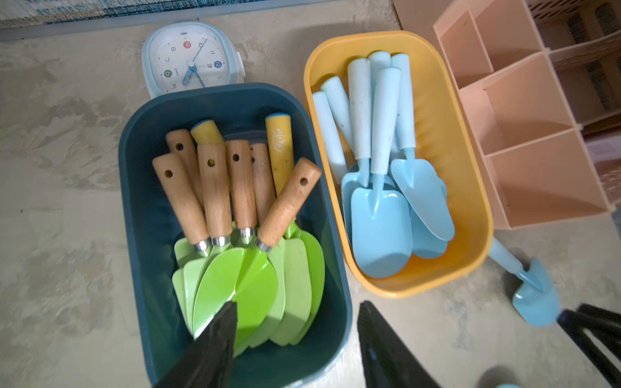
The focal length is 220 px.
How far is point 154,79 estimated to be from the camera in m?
0.214

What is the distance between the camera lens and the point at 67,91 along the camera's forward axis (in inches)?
8.95

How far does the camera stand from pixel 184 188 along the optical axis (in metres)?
0.193

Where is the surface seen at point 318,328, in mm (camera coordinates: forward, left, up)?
(215, -17, -130)

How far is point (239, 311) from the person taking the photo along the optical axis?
203 mm

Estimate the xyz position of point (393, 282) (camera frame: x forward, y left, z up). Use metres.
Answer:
(0.211, -0.089, -0.085)

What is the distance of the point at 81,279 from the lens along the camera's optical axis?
214 millimetres

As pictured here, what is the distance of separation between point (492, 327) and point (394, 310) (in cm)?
13.7

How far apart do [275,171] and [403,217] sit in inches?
5.56

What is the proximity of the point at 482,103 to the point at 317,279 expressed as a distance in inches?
11.69

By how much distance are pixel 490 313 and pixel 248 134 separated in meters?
0.367

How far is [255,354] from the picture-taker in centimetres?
21.5

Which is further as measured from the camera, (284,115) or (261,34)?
(261,34)

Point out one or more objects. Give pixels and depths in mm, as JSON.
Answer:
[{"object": "white clock", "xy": [191, 56], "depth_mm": 222}, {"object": "yellow box", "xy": [467, 188], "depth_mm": 237}, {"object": "dark teal box", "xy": [134, 188], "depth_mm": 175}]

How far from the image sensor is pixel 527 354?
10.94 inches

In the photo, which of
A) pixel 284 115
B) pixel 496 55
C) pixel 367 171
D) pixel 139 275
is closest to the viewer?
pixel 139 275

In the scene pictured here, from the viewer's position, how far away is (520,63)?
233 millimetres

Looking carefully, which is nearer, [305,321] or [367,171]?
[305,321]
